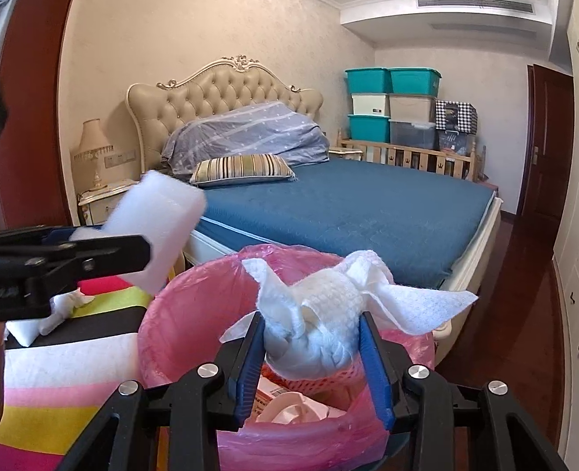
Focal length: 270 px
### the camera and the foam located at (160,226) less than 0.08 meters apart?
no

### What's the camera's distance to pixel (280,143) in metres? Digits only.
1.92

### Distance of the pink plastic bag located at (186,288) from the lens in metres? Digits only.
0.26

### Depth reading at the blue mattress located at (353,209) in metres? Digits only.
0.95

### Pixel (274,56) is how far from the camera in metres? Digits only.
2.39

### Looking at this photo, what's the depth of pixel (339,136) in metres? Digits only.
3.33

